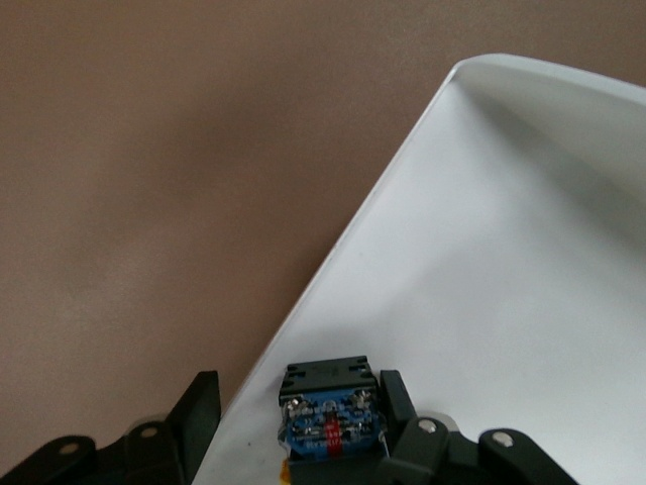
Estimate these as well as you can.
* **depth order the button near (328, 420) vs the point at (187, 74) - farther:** point at (187, 74)
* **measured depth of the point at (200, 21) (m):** 0.284
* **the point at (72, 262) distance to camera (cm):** 30.5
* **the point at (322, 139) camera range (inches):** 11.5
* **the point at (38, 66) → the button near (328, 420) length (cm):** 32.6
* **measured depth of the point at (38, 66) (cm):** 28.9
